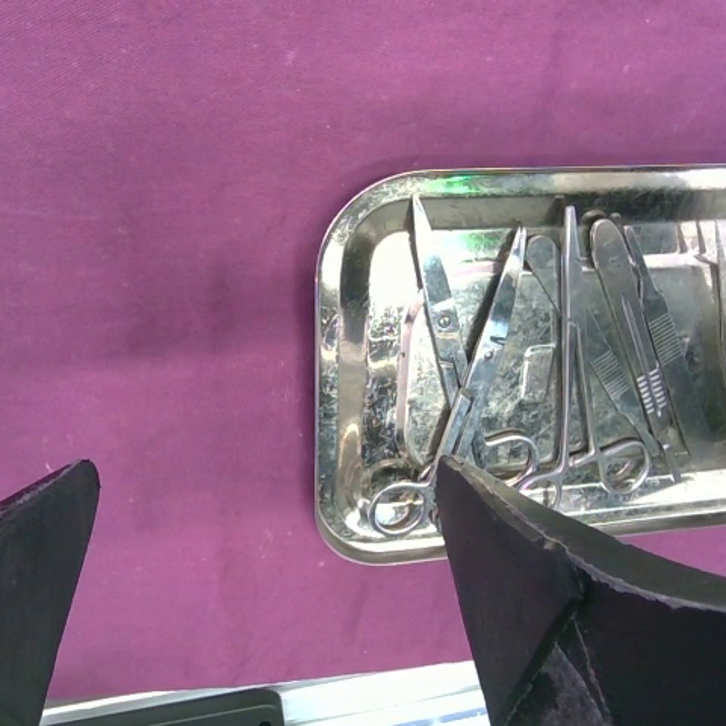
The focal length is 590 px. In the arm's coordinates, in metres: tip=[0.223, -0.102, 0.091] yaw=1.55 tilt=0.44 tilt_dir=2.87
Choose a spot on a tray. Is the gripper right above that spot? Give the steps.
Tray: pixel (383, 407)
Where the gripper would land: (251, 351)
Gap right in the image ~ 0.052 m
Gap up in the image ~ -0.026 m
Image right, in the arm's axes = (cos(yaw), sin(yaw)) = (cos(1.55), sin(1.55)) = (0.021, 1.000)
Image up, in the arm's axes = (-sin(yaw), cos(yaw)) = (-1.000, 0.021)
Move = gap right * image right + gap up * image up = 0.052 * (0.021, 1.000) + (-0.026) * (-1.000, 0.021) = (0.027, 0.051) m
New position = tip + move = (0.223, -0.102) + (0.027, 0.051) = (0.250, -0.051) m
Length of the move = sqrt(0.027**2 + 0.051**2) = 0.058 m
Lined up (within 0.02 m)? 0.058 >= 0.02, so no
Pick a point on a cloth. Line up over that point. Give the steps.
Cloth: pixel (73, 203)
Where the gripper would land: (251, 351)
Gap right in the image ~ -0.056 m
Gap up in the image ~ 0.054 m
Image right, in the arm's axes = (cos(yaw), sin(yaw)) = (cos(1.55), sin(1.55)) = (0.021, 1.000)
Image up, in the arm's axes = (-sin(yaw), cos(yaw)) = (-1.000, 0.021)
Move = gap right * image right + gap up * image up = -0.056 * (0.021, 1.000) + 0.054 * (-1.000, 0.021) = (-0.055, -0.055) m
New position = tip + move = (0.223, -0.102) + (-0.055, -0.055) = (0.168, -0.157) m
Length of the move = sqrt((-0.055)**2 + (-0.055)**2) = 0.078 m
Lined up already (within 0.02 m)? 0.078 >= 0.02, so no
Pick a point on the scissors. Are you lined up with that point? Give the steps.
Scissors: pixel (466, 381)
Where the gripper would land: (251, 351)
Gap right in the image ~ 0.083 m
Gap up in the image ~ -0.015 m
Image right, in the arm's axes = (cos(yaw), sin(yaw)) = (cos(1.55), sin(1.55)) = (0.021, 1.000)
Image up, in the arm's axes = (-sin(yaw), cos(yaw)) = (-1.000, 0.021)
Move = gap right * image right + gap up * image up = 0.083 * (0.021, 1.000) + (-0.015) * (-1.000, 0.021) = (0.017, 0.083) m
New position = tip + move = (0.223, -0.102) + (0.017, 0.083) = (0.240, -0.019) m
Length of the move = sqrt(0.017**2 + 0.083**2) = 0.085 m
Lined up (within 0.02 m)? 0.085 >= 0.02, so no
